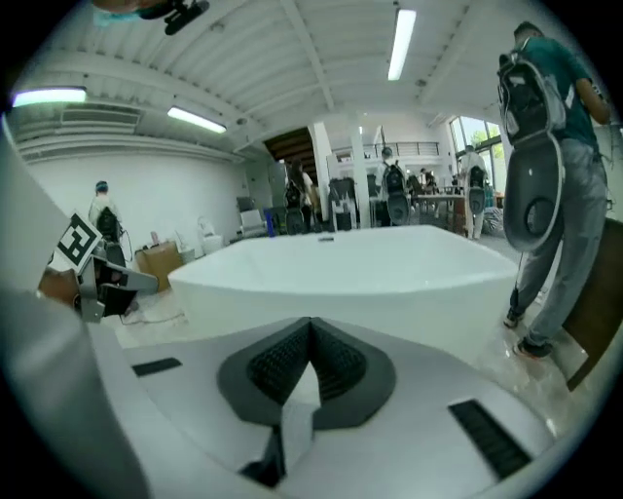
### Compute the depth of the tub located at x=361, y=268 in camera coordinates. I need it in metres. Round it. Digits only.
0.9

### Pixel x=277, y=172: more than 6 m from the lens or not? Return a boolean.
False

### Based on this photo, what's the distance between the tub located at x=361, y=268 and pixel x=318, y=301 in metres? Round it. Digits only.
0.6

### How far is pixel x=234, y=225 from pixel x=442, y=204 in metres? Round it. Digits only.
5.0

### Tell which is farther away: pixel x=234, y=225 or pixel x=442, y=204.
pixel x=234, y=225

